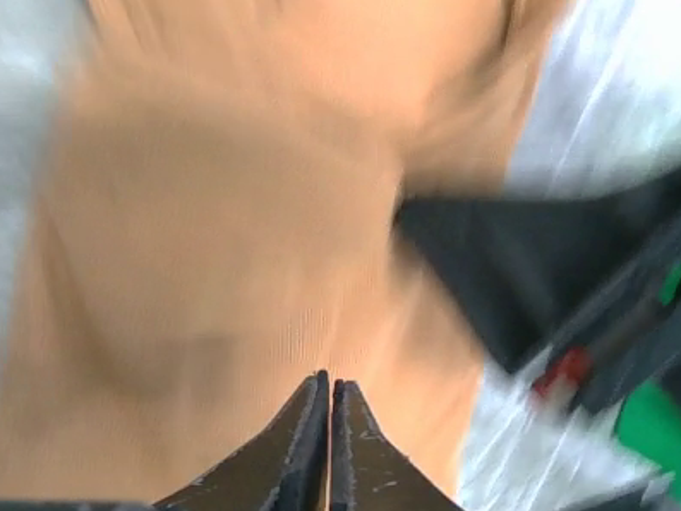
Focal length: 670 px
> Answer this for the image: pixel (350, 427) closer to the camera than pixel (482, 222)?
Yep.
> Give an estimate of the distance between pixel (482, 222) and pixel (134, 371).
12.0 cm.
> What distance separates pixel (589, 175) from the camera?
35.1 cm.
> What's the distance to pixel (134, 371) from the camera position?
20.8 cm.
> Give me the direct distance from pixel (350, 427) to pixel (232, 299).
12.0 cm.
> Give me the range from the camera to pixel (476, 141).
28.1 cm.
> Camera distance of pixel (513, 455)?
37.1 cm.
